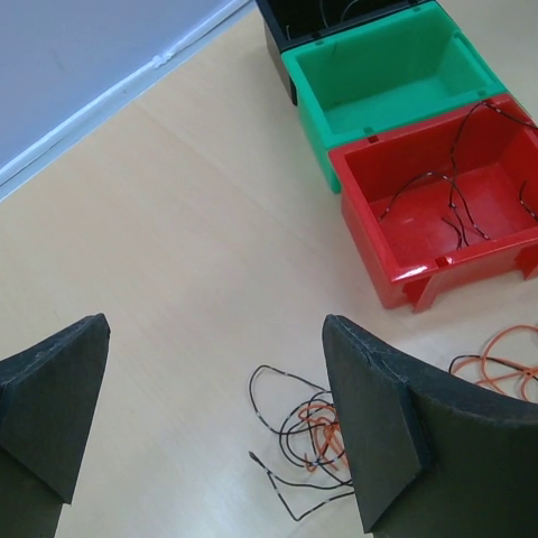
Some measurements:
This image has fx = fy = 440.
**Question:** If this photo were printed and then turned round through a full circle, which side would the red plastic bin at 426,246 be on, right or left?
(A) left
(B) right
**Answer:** B

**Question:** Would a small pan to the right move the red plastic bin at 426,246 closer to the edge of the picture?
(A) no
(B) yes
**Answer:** A

